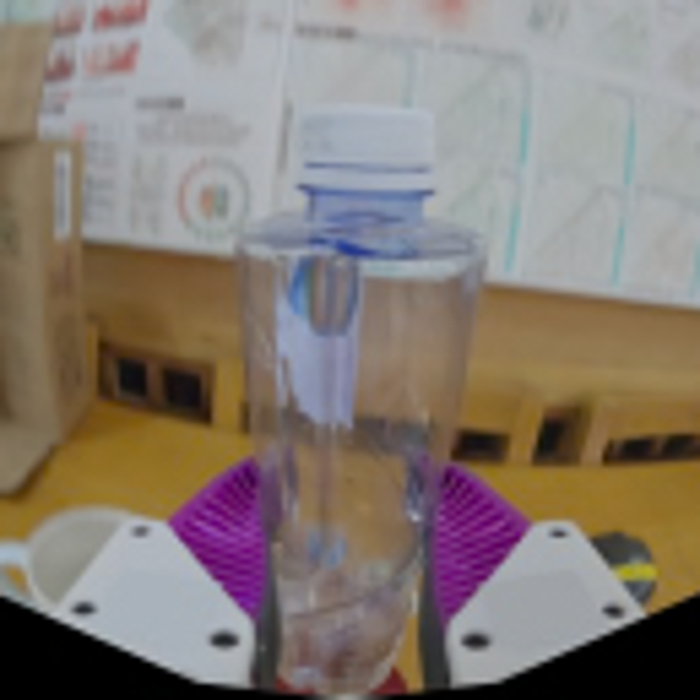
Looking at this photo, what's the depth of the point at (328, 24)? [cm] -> approximately 39.4 centimetres
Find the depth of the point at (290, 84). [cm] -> approximately 41.8 centimetres
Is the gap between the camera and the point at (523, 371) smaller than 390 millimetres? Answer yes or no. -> no
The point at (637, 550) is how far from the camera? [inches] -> approximately 12.1 inches
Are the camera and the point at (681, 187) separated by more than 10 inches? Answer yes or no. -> yes
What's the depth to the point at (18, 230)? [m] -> approximately 0.340 metres
